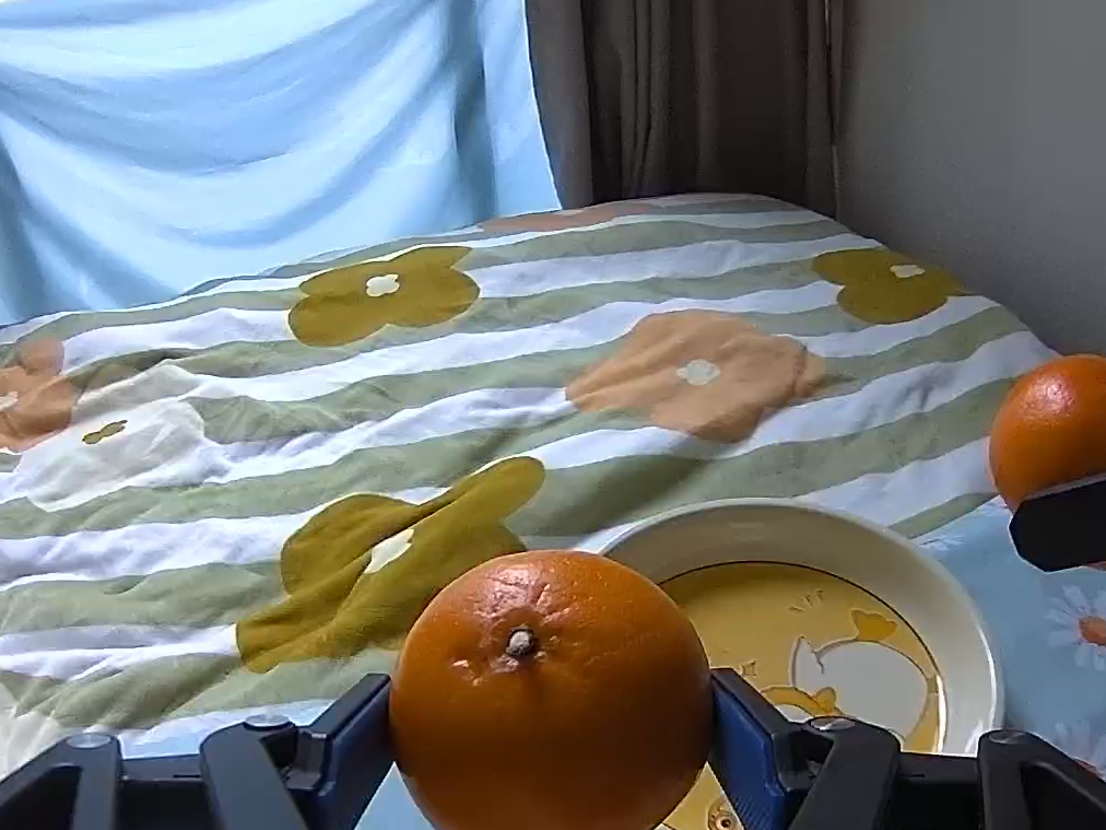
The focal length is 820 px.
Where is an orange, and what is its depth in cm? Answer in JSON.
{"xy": [548, 711], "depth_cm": 12.1}
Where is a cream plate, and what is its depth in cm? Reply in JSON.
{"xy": [833, 612], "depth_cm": 37.6}
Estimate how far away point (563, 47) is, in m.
1.290
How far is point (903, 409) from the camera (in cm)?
81.0
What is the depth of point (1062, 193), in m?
0.932
